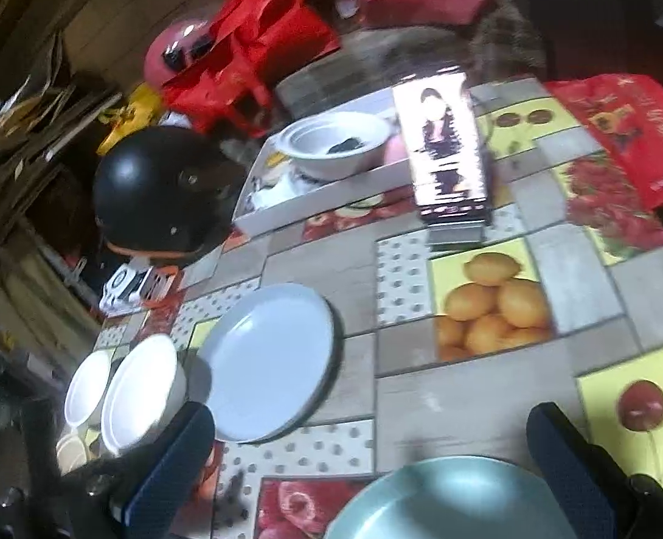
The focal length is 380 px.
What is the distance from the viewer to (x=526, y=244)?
318mm

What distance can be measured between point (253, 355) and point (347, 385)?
125mm

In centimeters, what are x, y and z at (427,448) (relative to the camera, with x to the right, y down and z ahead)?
(6.7, 12.9, 24.3)

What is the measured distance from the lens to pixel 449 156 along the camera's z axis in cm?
34.1

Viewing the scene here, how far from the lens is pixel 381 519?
0.213 m

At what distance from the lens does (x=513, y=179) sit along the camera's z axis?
381 mm

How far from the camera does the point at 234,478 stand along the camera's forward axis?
11.84 inches

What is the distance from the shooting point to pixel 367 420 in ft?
0.926

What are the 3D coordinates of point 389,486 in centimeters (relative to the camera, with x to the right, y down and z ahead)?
(3.6, 14.3, 21.6)

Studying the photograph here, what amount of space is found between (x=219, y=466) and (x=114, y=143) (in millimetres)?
933

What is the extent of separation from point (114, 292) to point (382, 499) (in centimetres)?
56.8

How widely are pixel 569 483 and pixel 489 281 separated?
0.867 feet

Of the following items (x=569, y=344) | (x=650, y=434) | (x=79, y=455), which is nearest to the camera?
(x=650, y=434)

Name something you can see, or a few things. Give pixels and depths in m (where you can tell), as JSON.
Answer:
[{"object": "phone", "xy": [447, 152], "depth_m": 0.340}, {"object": "bowl", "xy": [338, 146]}, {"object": "black helmet", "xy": [156, 188], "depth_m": 0.534}, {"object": "white tray", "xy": [277, 216], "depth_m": 0.519}]

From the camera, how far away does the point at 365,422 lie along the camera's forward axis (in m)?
0.282

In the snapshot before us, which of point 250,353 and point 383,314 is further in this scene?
point 250,353

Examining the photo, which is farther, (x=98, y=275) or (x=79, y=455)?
(x=98, y=275)

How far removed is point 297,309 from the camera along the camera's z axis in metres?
0.406
